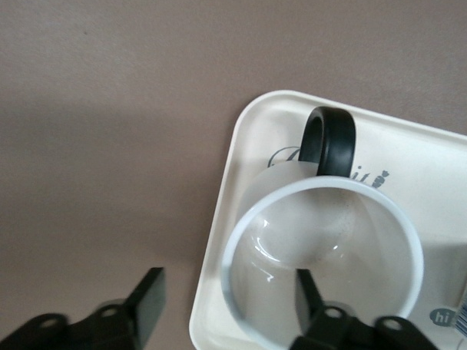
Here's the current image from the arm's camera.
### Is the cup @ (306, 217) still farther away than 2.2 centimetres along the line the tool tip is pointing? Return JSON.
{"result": true}

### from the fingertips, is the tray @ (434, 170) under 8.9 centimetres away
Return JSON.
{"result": false}

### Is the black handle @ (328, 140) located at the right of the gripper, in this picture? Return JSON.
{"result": true}

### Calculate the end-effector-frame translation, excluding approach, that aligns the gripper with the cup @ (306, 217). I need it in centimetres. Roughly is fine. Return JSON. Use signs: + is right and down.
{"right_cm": 5, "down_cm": -3}

